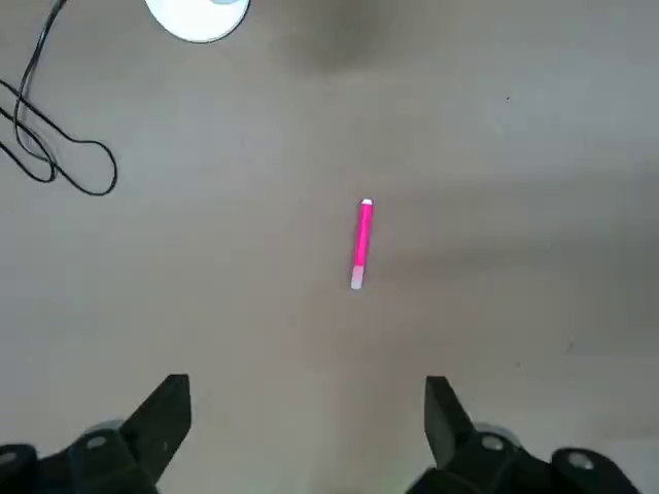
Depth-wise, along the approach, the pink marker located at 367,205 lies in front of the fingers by 0.422 meters.
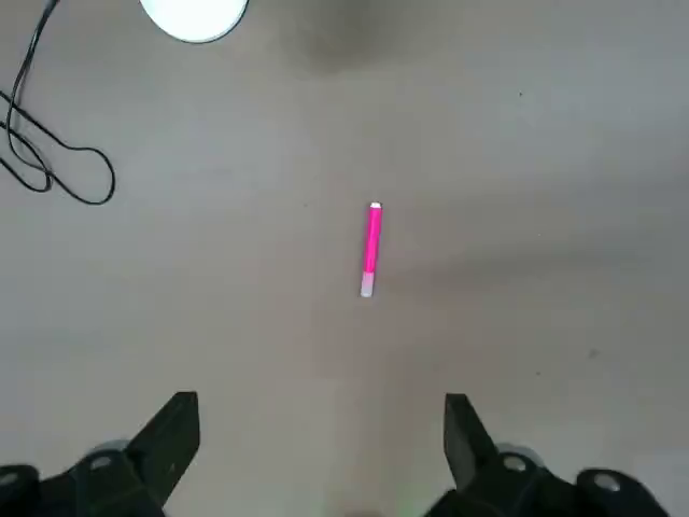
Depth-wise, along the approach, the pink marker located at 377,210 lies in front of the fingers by 0.423 meters.
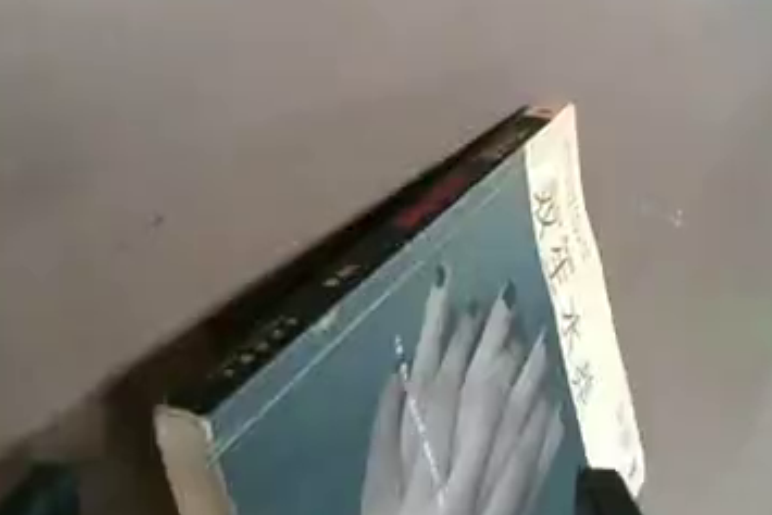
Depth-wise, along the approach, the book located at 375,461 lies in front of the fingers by 0.036 meters.
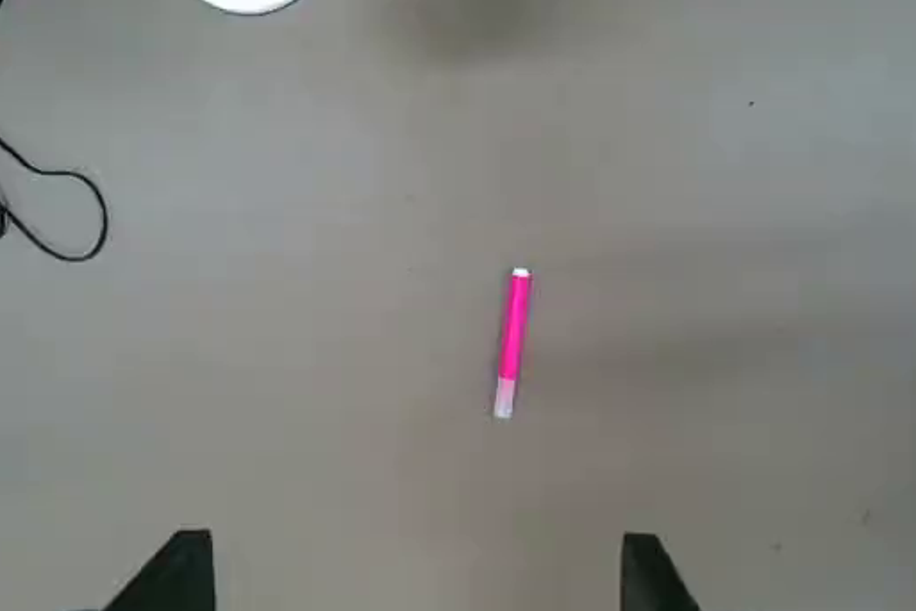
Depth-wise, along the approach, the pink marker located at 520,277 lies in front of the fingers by 0.444 meters.
